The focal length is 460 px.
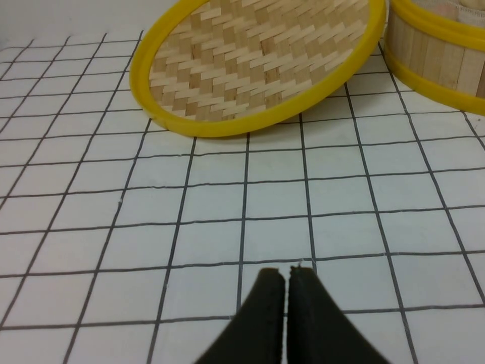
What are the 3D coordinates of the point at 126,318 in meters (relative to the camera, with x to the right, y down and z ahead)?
(-0.068, 0.081, 0.276)

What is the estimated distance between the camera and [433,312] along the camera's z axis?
252 millimetres

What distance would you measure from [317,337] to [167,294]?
8.56 inches

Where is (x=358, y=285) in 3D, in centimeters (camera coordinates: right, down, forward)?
(7.1, 6.3, 27.2)

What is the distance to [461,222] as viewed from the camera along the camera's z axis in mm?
300

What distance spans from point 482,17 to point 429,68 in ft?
0.401

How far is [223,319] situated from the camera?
267mm

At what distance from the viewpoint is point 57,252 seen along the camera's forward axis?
0.323 m

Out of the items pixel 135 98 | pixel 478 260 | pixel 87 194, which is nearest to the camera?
pixel 478 260

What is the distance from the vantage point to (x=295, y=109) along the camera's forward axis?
0.369 m

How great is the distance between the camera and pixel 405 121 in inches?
15.45

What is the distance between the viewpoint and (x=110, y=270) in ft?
1.001

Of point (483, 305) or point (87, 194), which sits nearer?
point (483, 305)

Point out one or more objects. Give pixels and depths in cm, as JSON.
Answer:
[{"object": "steamer basket", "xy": [481, 70], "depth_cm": 36.4}, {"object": "checked tablecloth", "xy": [275, 201], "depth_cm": 33.5}, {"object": "woven lid", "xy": [259, 61], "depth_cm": 46.6}]

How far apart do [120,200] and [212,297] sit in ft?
0.400

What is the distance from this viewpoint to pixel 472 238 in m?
0.288

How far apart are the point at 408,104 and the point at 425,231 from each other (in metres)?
0.158

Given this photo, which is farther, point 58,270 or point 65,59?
point 65,59
